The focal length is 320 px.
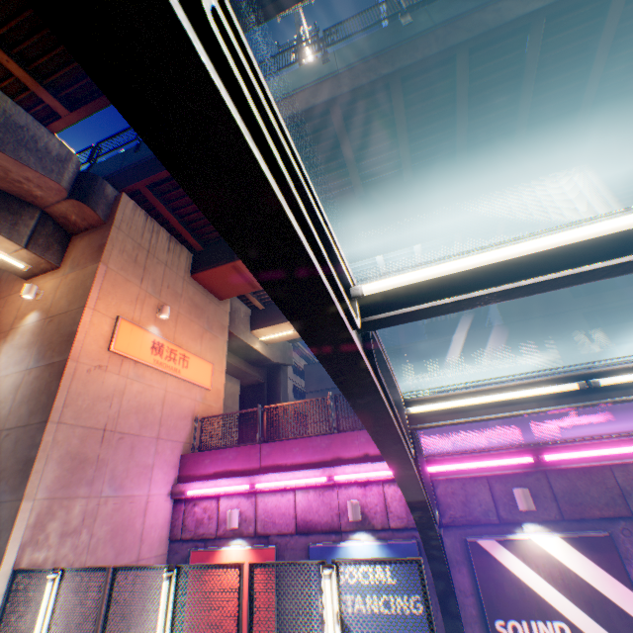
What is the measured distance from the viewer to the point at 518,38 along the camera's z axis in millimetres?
8242

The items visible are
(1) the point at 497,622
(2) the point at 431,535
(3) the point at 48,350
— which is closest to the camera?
(2) the point at 431,535

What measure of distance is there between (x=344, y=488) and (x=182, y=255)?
10.4 m

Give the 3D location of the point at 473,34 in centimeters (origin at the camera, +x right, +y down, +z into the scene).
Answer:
(398, -717, 804)

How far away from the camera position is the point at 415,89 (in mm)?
9234

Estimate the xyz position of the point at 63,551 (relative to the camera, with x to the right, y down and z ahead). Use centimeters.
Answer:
(-538, 500, 674)

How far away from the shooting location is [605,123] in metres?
9.52

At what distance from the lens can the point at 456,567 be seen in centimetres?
684

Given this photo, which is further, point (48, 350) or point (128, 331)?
point (128, 331)

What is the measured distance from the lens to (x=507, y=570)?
6441mm

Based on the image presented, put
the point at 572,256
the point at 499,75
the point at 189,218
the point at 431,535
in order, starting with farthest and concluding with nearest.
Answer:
the point at 189,218, the point at 499,75, the point at 431,535, the point at 572,256

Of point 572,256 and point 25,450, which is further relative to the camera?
point 25,450

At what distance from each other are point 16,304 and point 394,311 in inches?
490

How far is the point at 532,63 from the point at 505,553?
1201cm

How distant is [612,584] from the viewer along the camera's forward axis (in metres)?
5.88

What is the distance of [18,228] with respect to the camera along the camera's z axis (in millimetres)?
9016

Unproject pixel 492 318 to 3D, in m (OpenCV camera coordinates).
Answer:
(17.72, 0.25, 31.95)

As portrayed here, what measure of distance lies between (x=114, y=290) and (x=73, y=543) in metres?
6.32

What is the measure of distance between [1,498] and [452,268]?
31.2ft

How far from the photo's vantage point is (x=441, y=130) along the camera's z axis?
1020 cm

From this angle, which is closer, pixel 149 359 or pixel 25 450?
pixel 25 450

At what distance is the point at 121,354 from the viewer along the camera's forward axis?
9086 mm

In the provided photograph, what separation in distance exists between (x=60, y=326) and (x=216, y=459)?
578 centimetres
